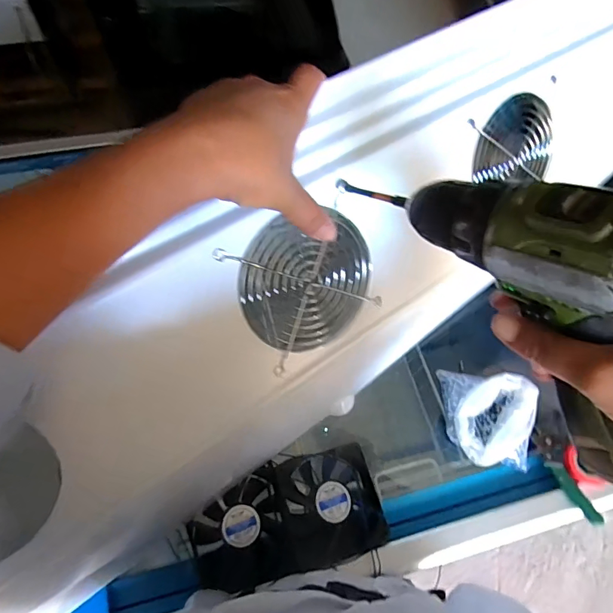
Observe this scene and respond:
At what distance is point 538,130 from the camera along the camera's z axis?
41.9 cm

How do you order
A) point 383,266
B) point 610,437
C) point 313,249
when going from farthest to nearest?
1. point 383,266
2. point 313,249
3. point 610,437

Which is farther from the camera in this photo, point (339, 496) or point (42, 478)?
point (339, 496)

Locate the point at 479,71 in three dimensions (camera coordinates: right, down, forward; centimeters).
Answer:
(14.5, -19.7, 37.5)

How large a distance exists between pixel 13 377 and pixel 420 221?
0.235m

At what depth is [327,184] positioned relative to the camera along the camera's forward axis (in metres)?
0.333

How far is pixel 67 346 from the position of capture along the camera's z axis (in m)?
0.249

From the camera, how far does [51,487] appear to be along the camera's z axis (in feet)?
0.919

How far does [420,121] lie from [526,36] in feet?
0.446

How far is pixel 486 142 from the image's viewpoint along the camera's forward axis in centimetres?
39.7

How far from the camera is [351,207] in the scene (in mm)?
345

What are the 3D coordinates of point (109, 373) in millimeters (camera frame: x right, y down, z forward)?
(-121, 41, 273)

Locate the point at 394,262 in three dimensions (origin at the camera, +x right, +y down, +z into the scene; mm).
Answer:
(73, -37, 373)

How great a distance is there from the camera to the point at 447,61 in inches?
14.30

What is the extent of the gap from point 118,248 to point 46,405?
98 millimetres

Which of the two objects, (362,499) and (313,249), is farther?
(362,499)

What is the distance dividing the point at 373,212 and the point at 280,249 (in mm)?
84

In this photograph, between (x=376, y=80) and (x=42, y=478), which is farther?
(x=376, y=80)

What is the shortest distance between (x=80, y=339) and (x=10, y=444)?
64 millimetres

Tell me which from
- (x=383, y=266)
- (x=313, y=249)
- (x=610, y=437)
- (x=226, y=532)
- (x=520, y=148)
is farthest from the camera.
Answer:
(x=226, y=532)

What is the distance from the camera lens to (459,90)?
1.216 feet

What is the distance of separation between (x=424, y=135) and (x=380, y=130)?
1.55 inches

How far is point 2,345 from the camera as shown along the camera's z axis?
0.217m
